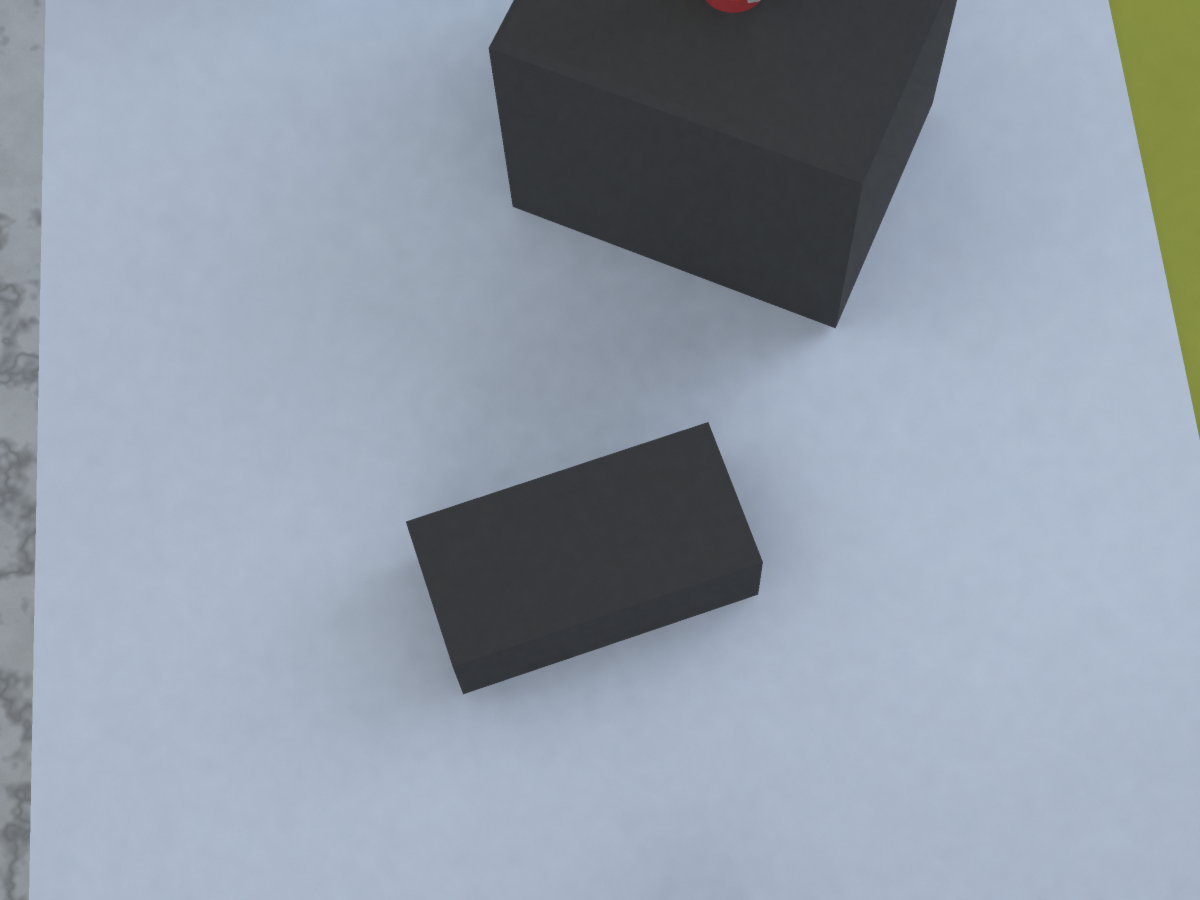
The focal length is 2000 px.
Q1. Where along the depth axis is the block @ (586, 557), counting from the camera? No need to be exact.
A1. 48 centimeters

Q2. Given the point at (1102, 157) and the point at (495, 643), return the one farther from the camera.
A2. the point at (1102, 157)

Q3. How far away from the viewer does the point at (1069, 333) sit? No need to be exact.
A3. 52 centimeters

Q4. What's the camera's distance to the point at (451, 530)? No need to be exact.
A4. 48 centimeters

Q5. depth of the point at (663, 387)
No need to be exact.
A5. 52 centimeters

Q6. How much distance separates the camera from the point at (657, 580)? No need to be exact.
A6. 48 centimeters

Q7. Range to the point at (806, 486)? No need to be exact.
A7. 51 centimeters

